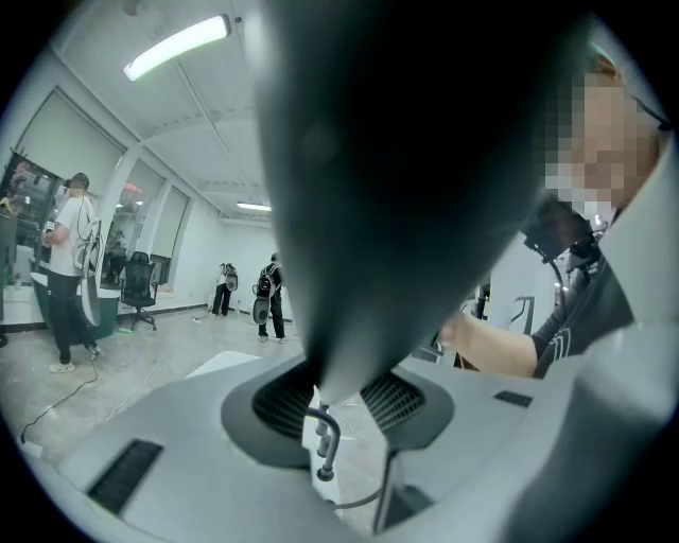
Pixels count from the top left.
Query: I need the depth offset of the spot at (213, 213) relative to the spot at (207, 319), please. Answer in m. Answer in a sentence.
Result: It's 0.69 m deeper.
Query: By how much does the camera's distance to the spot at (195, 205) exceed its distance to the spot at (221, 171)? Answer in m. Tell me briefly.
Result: Looks like 0.52 m.
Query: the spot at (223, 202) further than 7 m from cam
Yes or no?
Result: No
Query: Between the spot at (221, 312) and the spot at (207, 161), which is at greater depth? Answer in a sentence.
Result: The spot at (221, 312) sits farther back.
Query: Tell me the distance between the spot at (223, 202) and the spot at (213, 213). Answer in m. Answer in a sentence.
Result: The distance is about 0.47 m.
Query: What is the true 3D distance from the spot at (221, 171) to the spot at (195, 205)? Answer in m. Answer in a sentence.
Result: They're about 1.27 m apart.
